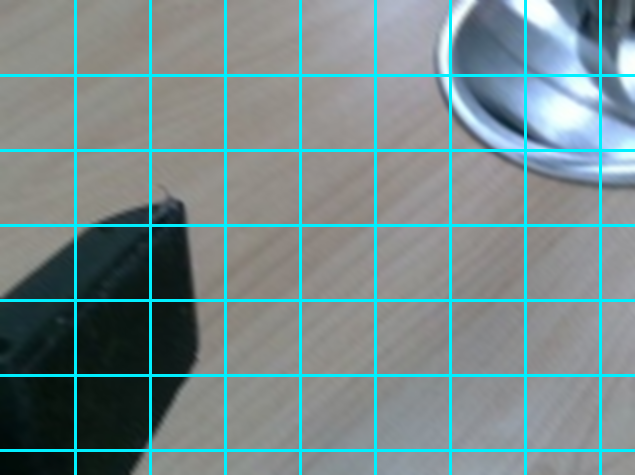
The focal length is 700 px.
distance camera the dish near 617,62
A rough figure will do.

Roughly 26 centimeters

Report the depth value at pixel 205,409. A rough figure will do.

Roughly 24 centimeters

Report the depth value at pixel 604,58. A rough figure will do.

Roughly 27 centimeters

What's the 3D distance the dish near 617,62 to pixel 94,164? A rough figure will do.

Roughly 22 centimeters

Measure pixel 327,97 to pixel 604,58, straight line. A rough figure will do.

Roughly 12 centimeters

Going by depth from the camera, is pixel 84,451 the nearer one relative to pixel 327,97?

Yep

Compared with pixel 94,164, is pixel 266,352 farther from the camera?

Nope

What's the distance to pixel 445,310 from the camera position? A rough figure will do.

Roughly 23 centimeters

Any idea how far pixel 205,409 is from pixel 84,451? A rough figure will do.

Roughly 16 centimeters

